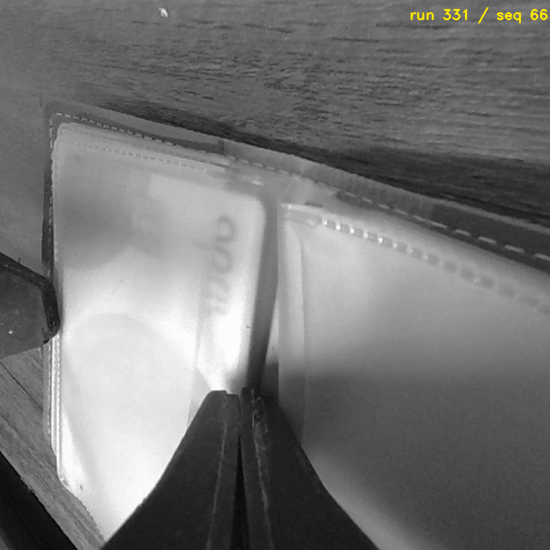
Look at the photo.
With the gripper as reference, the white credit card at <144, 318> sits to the left.
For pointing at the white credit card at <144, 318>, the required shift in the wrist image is up.
